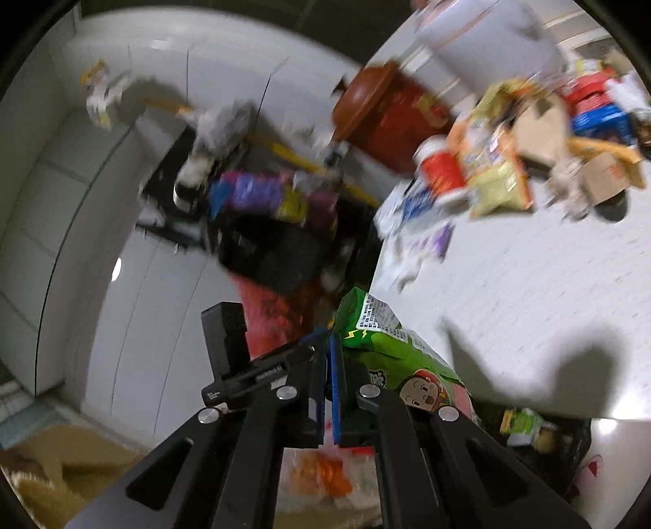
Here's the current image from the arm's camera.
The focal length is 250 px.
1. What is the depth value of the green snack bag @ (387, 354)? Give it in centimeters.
about 13.3 centimeters
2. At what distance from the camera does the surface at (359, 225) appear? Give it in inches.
about 36.7 inches
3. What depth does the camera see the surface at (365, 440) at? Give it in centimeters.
about 6.6 centimeters
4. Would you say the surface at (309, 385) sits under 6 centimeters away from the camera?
no
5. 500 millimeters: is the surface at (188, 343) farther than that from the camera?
yes
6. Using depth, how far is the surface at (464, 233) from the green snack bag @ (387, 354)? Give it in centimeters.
about 24.7 centimeters
